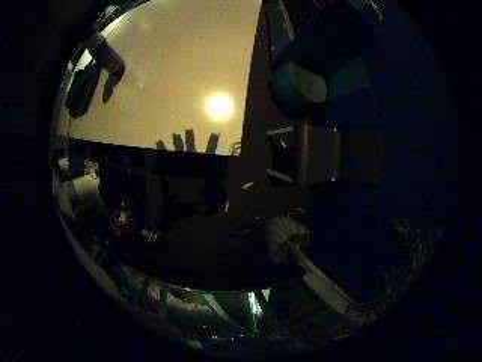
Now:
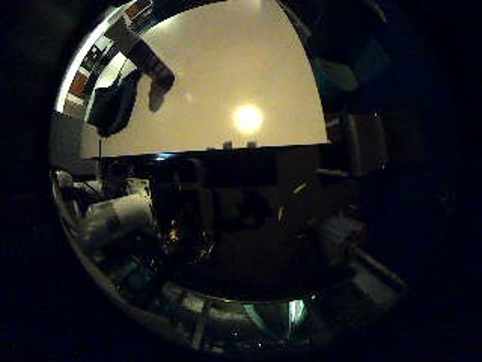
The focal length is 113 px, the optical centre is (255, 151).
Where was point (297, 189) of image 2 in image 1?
[246, 185]
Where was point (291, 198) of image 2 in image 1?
[240, 193]
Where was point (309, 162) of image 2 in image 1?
[261, 161]
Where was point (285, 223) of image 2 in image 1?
[231, 217]
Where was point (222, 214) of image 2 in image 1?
[170, 202]
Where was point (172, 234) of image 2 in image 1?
[122, 216]
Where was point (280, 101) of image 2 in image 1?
[201, 107]
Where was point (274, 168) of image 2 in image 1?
[225, 162]
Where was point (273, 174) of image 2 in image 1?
[223, 168]
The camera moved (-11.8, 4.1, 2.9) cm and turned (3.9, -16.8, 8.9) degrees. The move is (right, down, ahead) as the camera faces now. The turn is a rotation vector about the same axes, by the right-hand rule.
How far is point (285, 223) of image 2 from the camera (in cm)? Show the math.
In image 1: (231, 217)
Lens distortion: too large to triangulate
Estimated depth ≈ 97.8 cm
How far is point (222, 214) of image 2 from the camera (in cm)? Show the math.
In image 1: (170, 202)
Lens distortion: too large to triangulate
Estimated depth ≈ 93.2 cm
